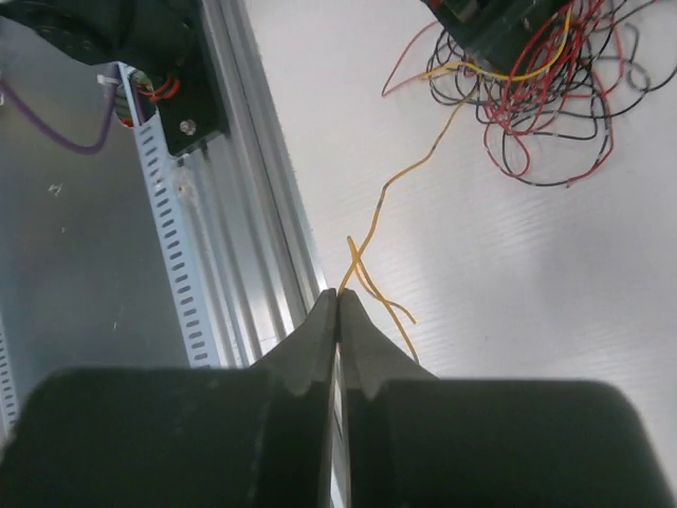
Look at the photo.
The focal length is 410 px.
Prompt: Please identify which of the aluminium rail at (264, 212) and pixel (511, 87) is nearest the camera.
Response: I'd say pixel (511, 87).

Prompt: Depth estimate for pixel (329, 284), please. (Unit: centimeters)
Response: About 31.6 centimeters.

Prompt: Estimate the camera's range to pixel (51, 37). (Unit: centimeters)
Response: About 27.8 centimeters.

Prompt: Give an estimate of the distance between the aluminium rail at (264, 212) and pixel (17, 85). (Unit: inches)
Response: Just about 17.3 inches.

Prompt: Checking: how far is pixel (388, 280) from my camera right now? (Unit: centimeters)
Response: Roughly 29.3 centimeters from the viewpoint.

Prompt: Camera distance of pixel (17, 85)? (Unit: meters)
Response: About 0.524 meters.

